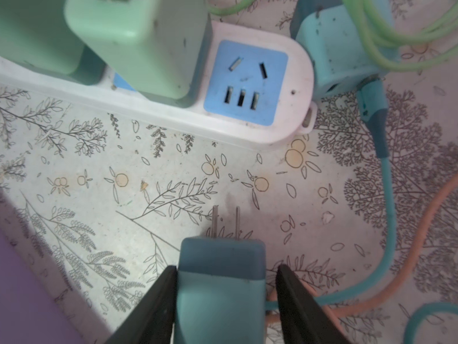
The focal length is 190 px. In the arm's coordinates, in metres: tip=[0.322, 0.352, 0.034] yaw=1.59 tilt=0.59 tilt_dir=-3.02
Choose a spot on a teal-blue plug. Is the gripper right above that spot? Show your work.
Teal-blue plug: pixel (219, 291)
Spot straight below the gripper: (228, 278)
Gap right in the image ≈ -0.003 m
Gap up in the image ≈ 0.000 m
Image right, in the arm's axes = (cos(yaw), sin(yaw)) = (cos(1.59), sin(1.59)) = (-0.019, 1.000)
Image up, in the arm's axes = (-sin(yaw), cos(yaw)) = (-1.000, -0.019)
Move = gap right × image right + gap up × image up = -0.003 × (-0.019, 1.000) + 0.000 × (-1.000, -0.019) = (0.000, -0.003) m
New position = tip + move = (0.322, 0.352) + (0.000, -0.003) = (0.322, 0.349) m
Length of the move = √(0.000² + (-0.003)²) = 0.003 m
Lined up (within 0.02 m)? 0.003 < 0.02, so yes
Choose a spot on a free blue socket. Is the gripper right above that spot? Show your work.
Free blue socket: pixel (245, 81)
Spot straight below the gripper: (228, 278)
Gap right in the image ≈ 0.009 m
Gap up in the image ≈ 0.089 m
Image right, in the arm's axes = (cos(yaw), sin(yaw)) = (cos(1.59), sin(1.59)) = (-0.019, 1.000)
Image up, in the arm's axes = (-sin(yaw), cos(yaw)) = (-1.000, -0.019)
Move = gap right × image right + gap up × image up = 0.009 × (-0.019, 1.000) + 0.089 × (-1.000, -0.019) = (-0.089, 0.007) m
New position = tip + move = (0.322, 0.352) + (-0.089, 0.007) = (0.233, 0.359) m
Length of the move = √((-0.089)² + 0.007²) = 0.089 m
Lined up (within 0.02 m)? 0.089 ≥ 0.02, so no
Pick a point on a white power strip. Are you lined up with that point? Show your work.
White power strip: pixel (163, 110)
Spot straight below the gripper: (228, 278)
Gap right in the image ≈ -0.032 m
Gap up in the image ≈ 0.077 m
Image right, in the arm's axes = (cos(yaw), sin(yaw)) = (cos(1.59), sin(1.59)) = (-0.019, 1.000)
Image up, in the arm's axes = (-sin(yaw), cos(yaw)) = (-1.000, -0.019)
Move = gap right × image right + gap up × image up = -0.032 × (-0.019, 1.000) + 0.077 × (-1.000, -0.019) = (-0.076, -0.033) m
New position = tip + move = (0.322, 0.352) + (-0.076, -0.033) = (0.246, 0.319) m
Length of the move = √((-0.076)² + (-0.033)²) = 0.083 m
Lined up (within 0.02 m)? 0.083 ≥ 0.02, so no
